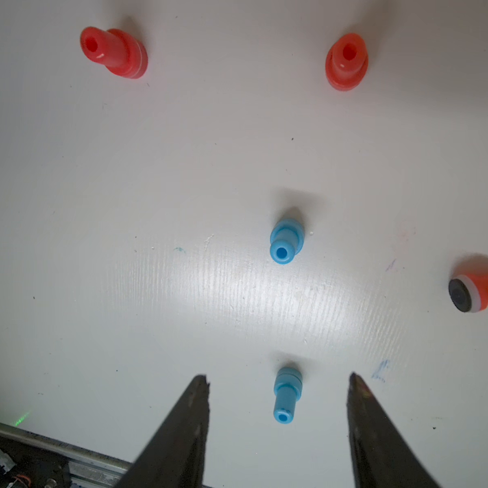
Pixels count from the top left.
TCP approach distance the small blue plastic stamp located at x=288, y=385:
104mm
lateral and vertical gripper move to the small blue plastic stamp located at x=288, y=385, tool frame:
right: 9mm; down: 132mm
